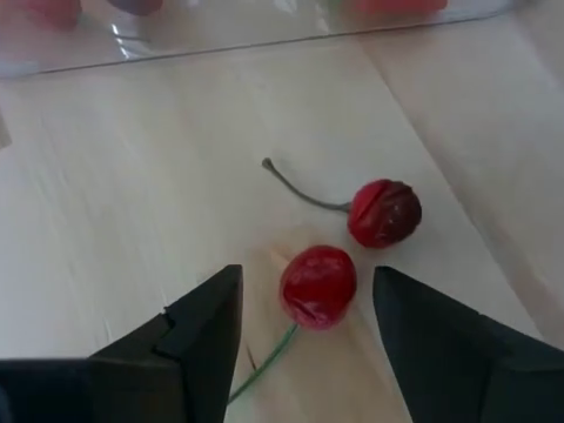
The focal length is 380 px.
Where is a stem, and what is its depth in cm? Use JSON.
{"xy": [340, 207], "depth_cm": 12.5}
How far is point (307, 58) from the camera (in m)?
0.134
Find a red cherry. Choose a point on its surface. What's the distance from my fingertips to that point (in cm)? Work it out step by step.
Where the fingertips would meet: at (309, 282), depth: about 11.0 cm
Red cherry: at (316, 288), depth: about 10.3 cm
Ahead = object depth - fingertip depth = 10.3 - 11.0 = -0.7 cm
Right of the fingertips: about 0.1 cm
Down from the fingertips: about 0.1 cm
Straight-line distance = sqrt(ahead^2 + right^2 + down^2) = sqrt((-0.7)^2 + 0.1^2 + 0.1^2) = 0.7 cm
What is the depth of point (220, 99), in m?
0.136
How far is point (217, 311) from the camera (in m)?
0.076
